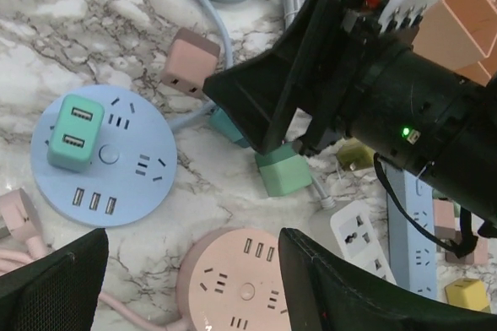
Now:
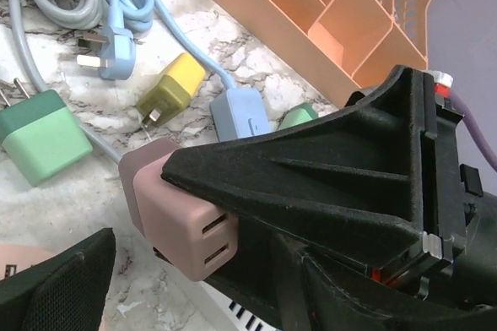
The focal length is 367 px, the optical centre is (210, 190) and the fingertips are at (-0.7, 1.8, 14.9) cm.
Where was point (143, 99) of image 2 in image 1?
[344, 152]
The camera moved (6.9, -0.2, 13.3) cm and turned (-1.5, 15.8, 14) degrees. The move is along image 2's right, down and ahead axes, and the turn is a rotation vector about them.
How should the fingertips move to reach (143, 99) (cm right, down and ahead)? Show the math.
Match in image 1: (344, 152)
Lens distortion: small
Corrected for the turn = (344, 152) rotated by (1.5, -15.8, -14) degrees = (225, 127)
Parallax in x = 225 - 143 = 82 px
Pixels from centre = 225 - 210 = 15 px
Depth = (focal length * move right - pixels from centre * move ahead) / parallax = (367 * 6.9 - 15 * 13.3) / 82 = (2532.3 - 199.5) / 82 = 2332.8 / 82 = 28.4 cm
Right of the camera = (x - centre x) * depth / focal length = (143 - 210) * 28.4 / 367 = -5.2 cm
Down from the camera = (y - centre y) * depth / focal length = (99 - 190) * 28.4 / 367 = -7.0 cm
Offset = (right, down, depth) - fingertips = (-5.2, -7.0, 28.4) - (-0.7, 1.8, 14.9) = (-4.5, -8.8, 13.5) cm
Is that point where the fingertips would close? no
